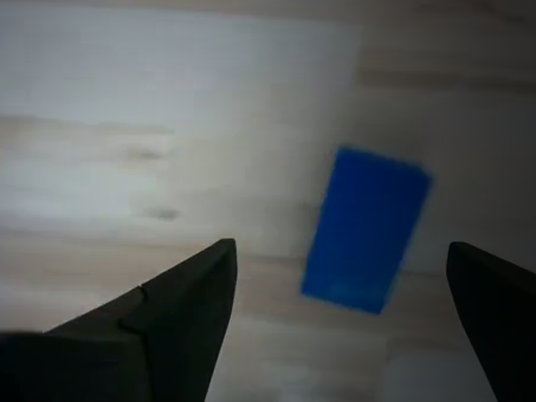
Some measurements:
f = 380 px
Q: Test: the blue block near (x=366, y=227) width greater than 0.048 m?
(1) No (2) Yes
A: (1) No
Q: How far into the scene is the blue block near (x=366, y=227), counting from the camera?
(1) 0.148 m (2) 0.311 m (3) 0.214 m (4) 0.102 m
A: (1) 0.148 m
